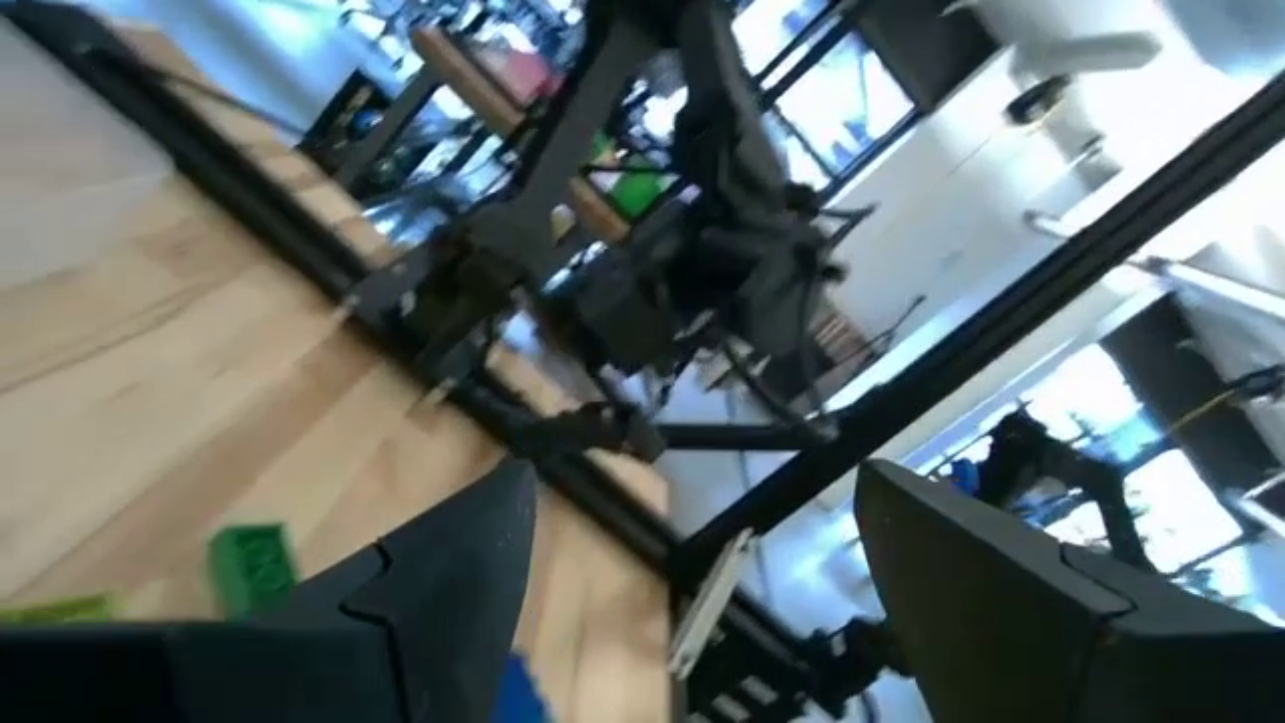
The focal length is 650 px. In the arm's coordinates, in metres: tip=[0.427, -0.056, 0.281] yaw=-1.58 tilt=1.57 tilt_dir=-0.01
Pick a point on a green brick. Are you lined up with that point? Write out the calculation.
Green brick: at (251, 563)
Where the gripper would land if it went straight down: below the picture
Gap right in the picture ≈ -0.043 m
Gap up in the picture ≈ 0.182 m
Picture right, in the arm's axes = (cos(yaw), sin(yaw)) = (cos(-1.58), sin(-1.58)) = (-0.009, -1.000)
Picture up, in the arm's axes = (-sin(yaw), cos(yaw)) = (1.000, -0.009)
Move = gap right × picture right + gap up × picture up = -0.043 × (-0.009, -1.000) + 0.182 × (1.000, -0.009) = (0.182, 0.041) m
Goal = tip + move = (0.427, -0.056) + (0.182, 0.041) = (0.609, -0.015) m
Length of the move = √(0.182² + 0.041²) = 0.187 m
Lined up (within 0.02 m)? 0.187 ≥ 0.02, so no
